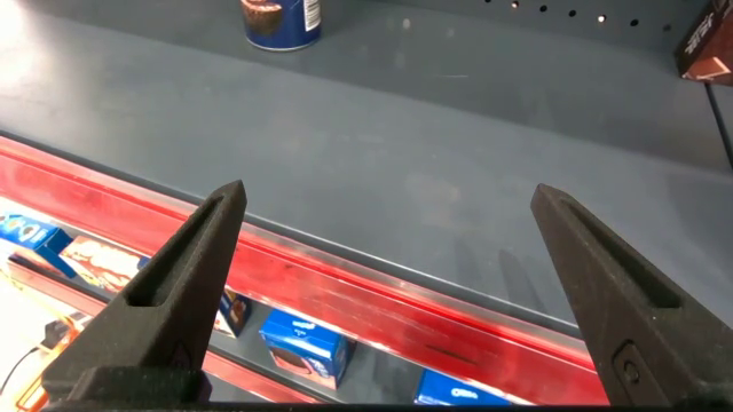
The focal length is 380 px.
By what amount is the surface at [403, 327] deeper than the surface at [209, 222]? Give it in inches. 3.3
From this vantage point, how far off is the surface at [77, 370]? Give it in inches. 2.4
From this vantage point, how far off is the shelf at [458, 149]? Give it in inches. 9.0
